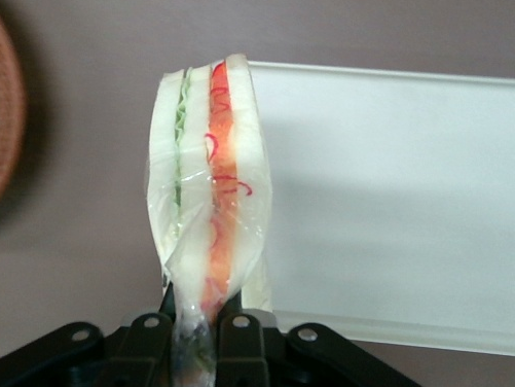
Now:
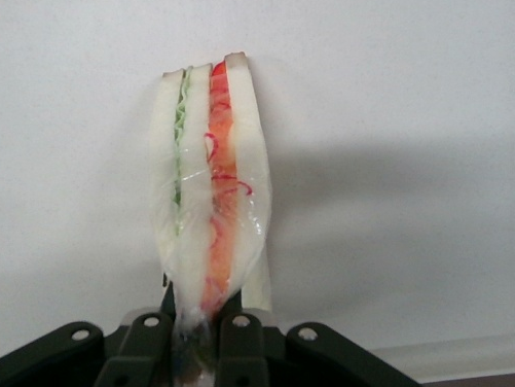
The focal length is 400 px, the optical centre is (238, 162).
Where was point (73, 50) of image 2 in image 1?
[318, 116]
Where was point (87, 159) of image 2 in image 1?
[308, 178]
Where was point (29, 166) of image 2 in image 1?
[272, 174]
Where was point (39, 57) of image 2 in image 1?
[297, 115]
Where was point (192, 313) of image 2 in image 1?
moved
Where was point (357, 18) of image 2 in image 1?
[486, 132]
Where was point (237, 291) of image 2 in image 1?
on the gripper
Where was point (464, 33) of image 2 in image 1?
out of view
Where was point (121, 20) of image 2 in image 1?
[351, 105]
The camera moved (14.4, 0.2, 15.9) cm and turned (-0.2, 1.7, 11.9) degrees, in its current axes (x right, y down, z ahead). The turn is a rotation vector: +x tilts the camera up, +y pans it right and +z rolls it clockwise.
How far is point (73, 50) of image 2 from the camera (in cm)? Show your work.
In image 1: (318, 116)
Lens distortion: small
With the camera's turn undone = (318, 116) rotated by (0.2, -1.7, -11.9) degrees = (295, 101)
Shift in x = 295 - 73 = 222 px
Pixels from centre = 295 - 238 = 57 px
Depth = (focal length · move right - pixels from centre · move ahead) / shift = (400 · 14.4 - 57 · 15.9) / 222 = (5760 - 906.3) / 222 = 4853.7 / 222 = 21.9 cm
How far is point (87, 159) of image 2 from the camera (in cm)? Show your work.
In image 1: (308, 178)
Lens distortion: small
With the camera's turn undone = (308, 178) rotated by (0.2, -1.7, -11.9) degrees = (298, 163)
Shift in x = 298 - 87 = 211 px
Pixels from centre = 298 - 238 = 60 px
Depth = (focal length · move right - pixels from centre · move ahead) / shift = (400 · 14.4 - 60 · 15.9) / 211 = (5760 - 954) / 211 = 4806 / 211 = 22.8 cm
